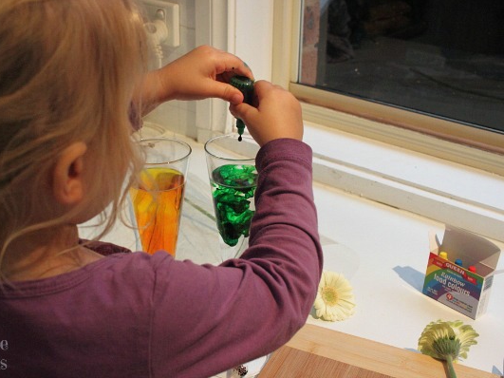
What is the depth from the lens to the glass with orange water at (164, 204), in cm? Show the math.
Edge pixels: (165, 138), (147, 253)
True size parallel to the image plane: about 15.2 cm
Size in pixels = sqrt((165 - 147)^2 + (253 - 138)^2) = 116 px
Focal length: about 680 px
Distance = focal length * true size / size in pixels = 680 * 15.2 / 116 = 89.1 cm
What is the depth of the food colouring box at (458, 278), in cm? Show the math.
Edge pixels: (430, 236), (503, 272)
True size parallel to the image plane: about 10.9 cm
Size in pixels = sqrt((503 - 430)^2 + (272 - 236)^2) = 81 px
Distance = focal length * true size / size in pixels = 680 * 10.9 / 81 = 91.5 cm
